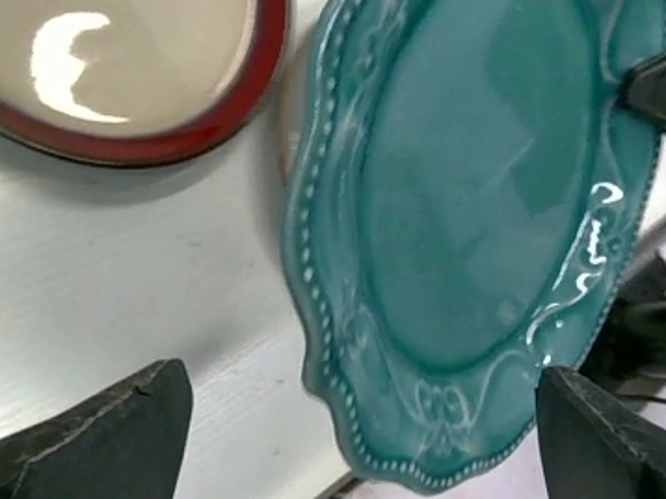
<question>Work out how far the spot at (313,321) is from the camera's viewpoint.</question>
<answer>16.5 centimeters</answer>
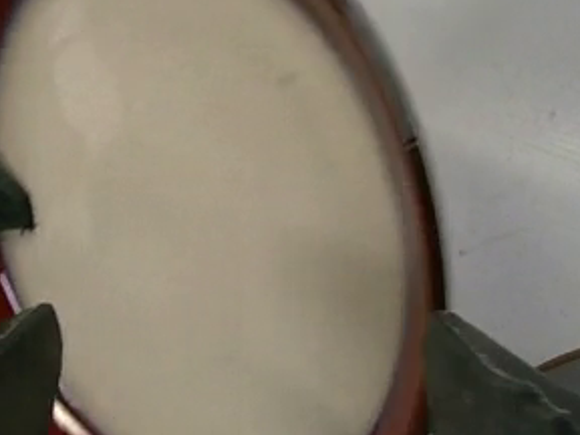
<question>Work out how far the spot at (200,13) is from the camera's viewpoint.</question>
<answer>19.9 centimeters</answer>
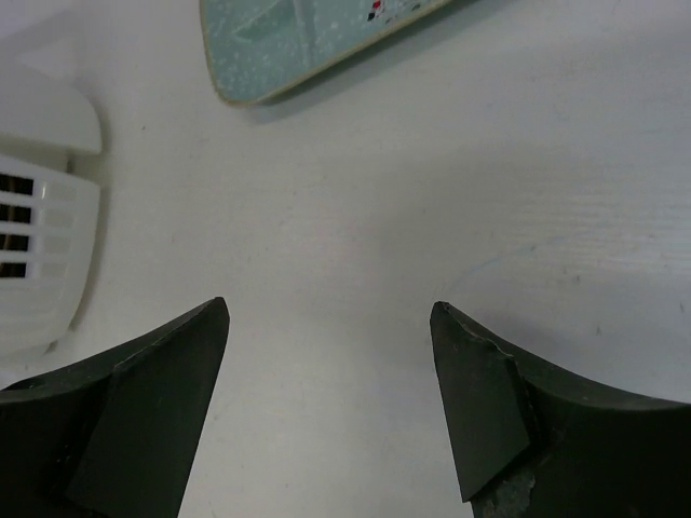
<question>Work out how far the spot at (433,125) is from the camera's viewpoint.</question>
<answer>22.1 centimeters</answer>
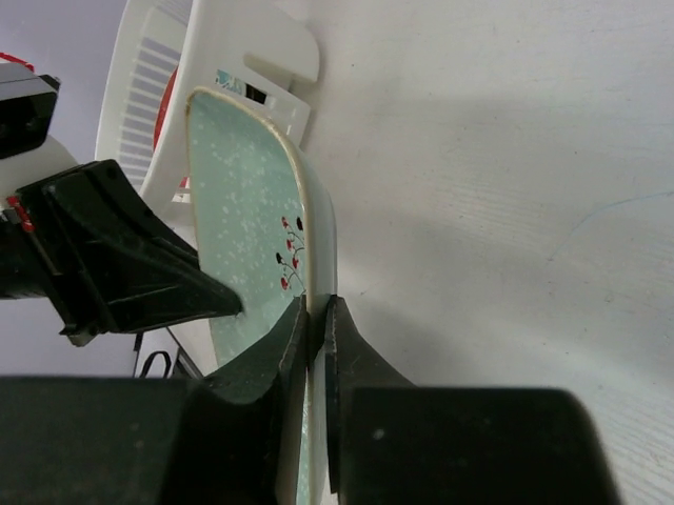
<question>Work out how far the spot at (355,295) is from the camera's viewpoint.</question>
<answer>38.8 centimeters</answer>
